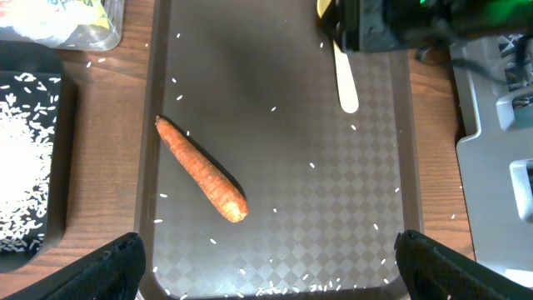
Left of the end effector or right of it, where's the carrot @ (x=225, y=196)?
Left
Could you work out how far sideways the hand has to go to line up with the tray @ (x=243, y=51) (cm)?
Left by 2.8 centimeters
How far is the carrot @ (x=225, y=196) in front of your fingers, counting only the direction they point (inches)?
5.3 inches
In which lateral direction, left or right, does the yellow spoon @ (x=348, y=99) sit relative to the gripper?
Right
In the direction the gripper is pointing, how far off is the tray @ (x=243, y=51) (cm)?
25.6 centimeters
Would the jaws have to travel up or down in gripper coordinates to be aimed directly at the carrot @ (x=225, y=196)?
Down
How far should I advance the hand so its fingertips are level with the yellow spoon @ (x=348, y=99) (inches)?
9.5 inches
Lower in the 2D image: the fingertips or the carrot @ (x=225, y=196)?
The fingertips
